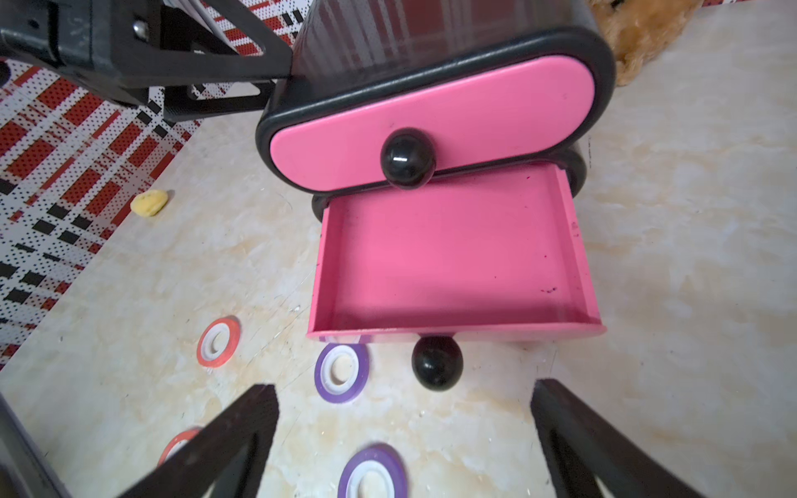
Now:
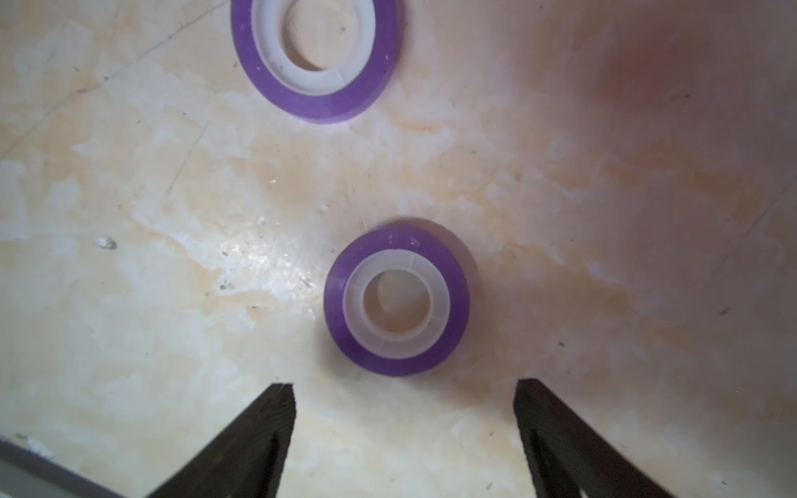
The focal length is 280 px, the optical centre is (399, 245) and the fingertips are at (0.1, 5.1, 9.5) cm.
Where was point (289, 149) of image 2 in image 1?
[330, 417]
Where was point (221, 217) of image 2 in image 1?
[300, 454]
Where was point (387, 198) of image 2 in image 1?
[366, 434]
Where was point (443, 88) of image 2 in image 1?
[385, 380]
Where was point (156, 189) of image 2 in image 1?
[278, 443]
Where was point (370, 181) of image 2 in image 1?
[360, 428]
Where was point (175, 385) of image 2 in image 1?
out of view
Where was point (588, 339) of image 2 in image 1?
out of view
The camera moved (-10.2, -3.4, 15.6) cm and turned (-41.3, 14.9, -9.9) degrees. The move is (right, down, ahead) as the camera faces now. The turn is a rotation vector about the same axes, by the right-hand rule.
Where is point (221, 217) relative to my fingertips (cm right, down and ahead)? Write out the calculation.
Same point in image 1: (300, 454)
Lens distortion: small
Without the rotation = (300, 454) rotated by (41.3, -14.9, 9.9) degrees = (220, 208)
Parallax in y = 208 − 217 = -9 px, too small to triangulate
Depth ≈ 11.1 cm
Right of the camera = (x − centre x) × depth / focal length = (221 − 399) × 11.1 / 280 = -7.1 cm
Down from the camera = (y − centre y) × depth / focal length = (217 − 245) × 11.1 / 280 = -1.1 cm
From the fingertips = (right, down, depth) − fingertips = (-7.1, -1.1, 11.1) − (0.1, 5.1, 9.5) = (-7.2, -6.2, 1.6) cm
Between the fingers? no
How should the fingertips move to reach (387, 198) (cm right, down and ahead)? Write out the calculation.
Same point in image 1: (366, 434)
Lens distortion: small
Without the rotation = (366, 434) rotated by (41.3, -14.9, 9.9) degrees = (285, 200)
Parallax in x = 285 − 387 = -102 px
Pixels from centre = 285 − 399 = -114 px
Depth = (focal length × move right − pixels from centre × move ahead) / parallax = (280 × (-10.2) − (-114) × 15.6) / (-102) = (-2856 − (-1778.4)) / (-102) = -1077.6 / (-102) = 10.6 cm
Right of the camera = (x − centre x) × depth / focal length = (387 − 399) × 10.6 / 280 = -0.5 cm
Down from the camera = (y − centre y) × depth / focal length = (198 − 245) × 10.6 / 280 = -1.8 cm
From the fingertips = (right, down, depth) − fingertips = (-0.5, -1.8, 10.6) − (0.1, 5.1, 9.5) = (-0.6, -6.9, 1.1) cm
Between the fingers? no
